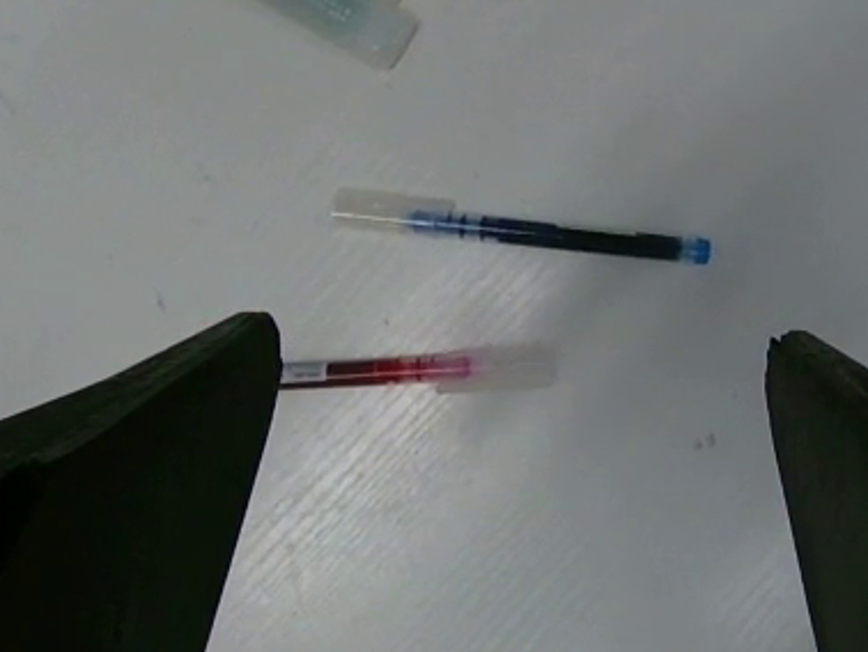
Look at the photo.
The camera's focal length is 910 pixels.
Input: State the lateral offset of the red pen at (393,368) with respect to the gripper tips.
Output: 54mm left.
Input: State the lateral offset of the blue pen at (554,237) with respect to the gripper tips.
Output: 5mm right.
Input: Tell me the distance from the camera to the red pen at (393,368).
Output: About 334mm.
Input: Teleop check — nudging the hand 60mm forward, would it still be short of the blue pen at (554,237)? (yes/no)
Output: Yes.
